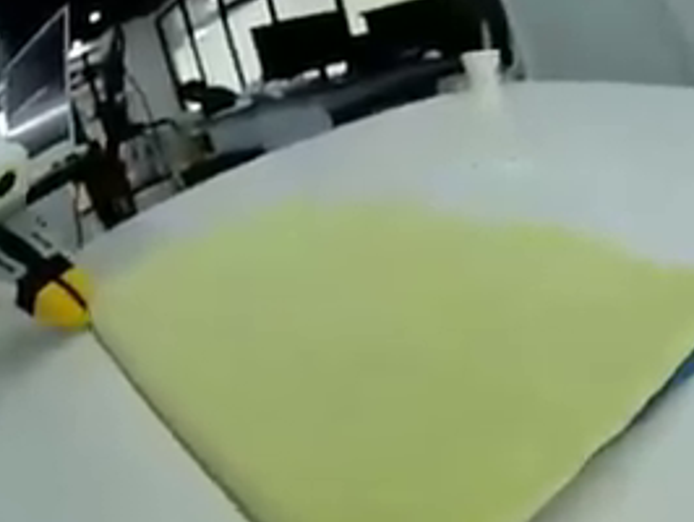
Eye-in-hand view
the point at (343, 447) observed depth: 17.7 centimeters
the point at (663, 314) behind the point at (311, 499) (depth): 3.1 centimeters
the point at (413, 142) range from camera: 65.6 centimeters
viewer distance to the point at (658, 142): 46.6 centimeters
